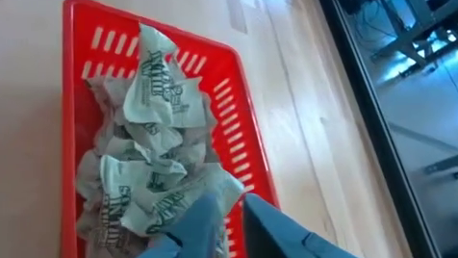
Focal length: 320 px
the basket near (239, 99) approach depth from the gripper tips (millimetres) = 110
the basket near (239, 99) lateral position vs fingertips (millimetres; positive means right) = 11
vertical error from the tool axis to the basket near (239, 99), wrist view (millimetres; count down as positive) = -19
